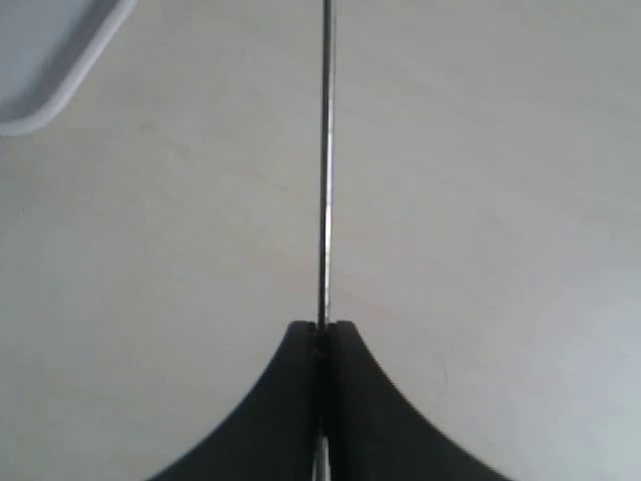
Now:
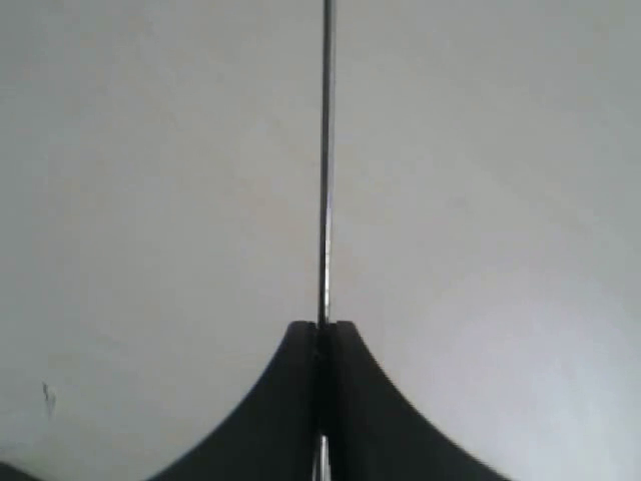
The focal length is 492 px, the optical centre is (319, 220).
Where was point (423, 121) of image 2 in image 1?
[431, 147]
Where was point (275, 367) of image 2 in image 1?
on the gripper
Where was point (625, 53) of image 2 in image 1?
[621, 25]
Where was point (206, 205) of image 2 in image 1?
[244, 281]
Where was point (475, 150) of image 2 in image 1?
[492, 161]
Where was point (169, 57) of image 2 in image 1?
[180, 156]
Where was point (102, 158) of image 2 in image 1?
[141, 262]
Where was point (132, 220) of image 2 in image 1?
[180, 312]
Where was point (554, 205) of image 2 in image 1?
[592, 193]
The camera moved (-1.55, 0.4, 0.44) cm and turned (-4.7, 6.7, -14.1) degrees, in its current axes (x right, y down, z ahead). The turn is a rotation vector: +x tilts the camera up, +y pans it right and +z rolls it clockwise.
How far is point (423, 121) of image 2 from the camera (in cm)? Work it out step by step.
Same point in image 1: (431, 147)
Lens distortion: small
With the camera's turn undone = (431, 147) rotated by (4.7, -6.7, 14.1) degrees = (392, 130)
Disparity in x = 392 − 423 = -31 px
Pixels from centre = 392 − 319 = 73 px
Depth = (focal length × move right − pixels from centre × move ahead) / disparity = (492 × (-1.55) − 73 × 0.44) / (-31) = (-762.6 − 32.12) / (-31) = -794.72 / (-31) = 25.6 cm
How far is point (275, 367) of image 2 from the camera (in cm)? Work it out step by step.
Same point in image 1: it moves with the camera, so can't triangulate
Depth by eye ≈ 9.3 cm
